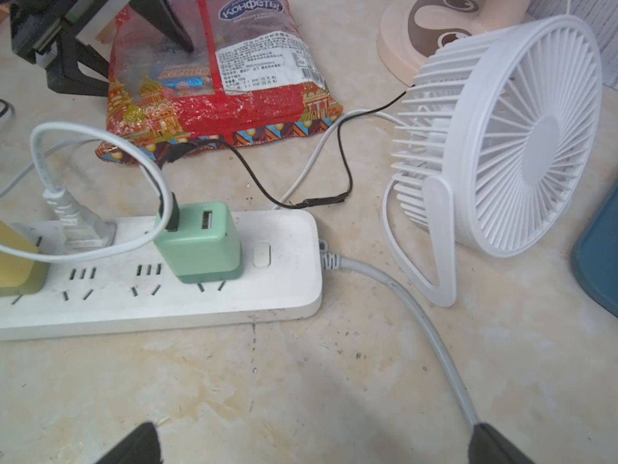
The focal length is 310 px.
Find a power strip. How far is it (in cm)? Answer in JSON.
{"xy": [164, 302], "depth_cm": 19.1}
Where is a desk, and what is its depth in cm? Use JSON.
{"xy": [235, 401], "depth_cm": 19.2}
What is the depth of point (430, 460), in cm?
18.1
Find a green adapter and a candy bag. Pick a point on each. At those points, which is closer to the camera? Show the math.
Green adapter: at (198, 246), depth ≈ 16.8 cm
Candy bag: at (251, 95), depth ≈ 26.5 cm
Comparison: 16.8 < 26.5
Closer: green adapter
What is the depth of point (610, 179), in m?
0.291
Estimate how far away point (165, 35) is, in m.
0.266
